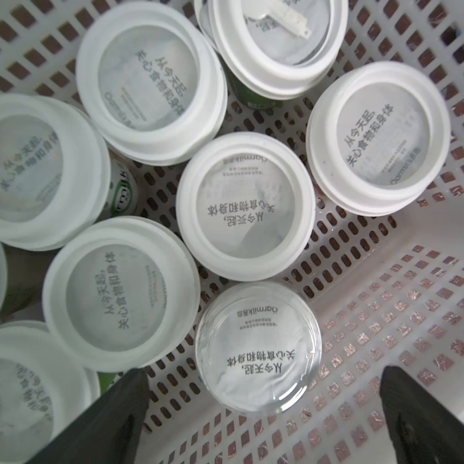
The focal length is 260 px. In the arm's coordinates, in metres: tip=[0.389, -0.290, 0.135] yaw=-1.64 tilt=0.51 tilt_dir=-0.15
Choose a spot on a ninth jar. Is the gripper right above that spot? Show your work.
Ninth jar: pixel (256, 348)
Going straight down, the gripper lands at: (259, 328)
Gap right in the image ≈ -0.002 m
Gap up in the image ≈ -0.010 m
Image right, in the arm's axes = (cos(yaw), sin(yaw)) = (cos(-1.64), sin(-1.64)) = (-0.069, -0.998)
Image up, in the arm's axes = (-sin(yaw), cos(yaw)) = (0.998, -0.069)
Move = gap right × image right + gap up × image up = -0.002 × (-0.069, -0.998) + (-0.010) × (0.998, -0.069) = (-0.010, 0.003) m
Goal = tip + move = (0.389, -0.290) + (-0.010, 0.003) = (0.379, -0.287) m
Distance to move = √((-0.010)² + 0.003²) = 0.010 m
Lined up (within 0.02 m)? 0.010 < 0.02, so yes
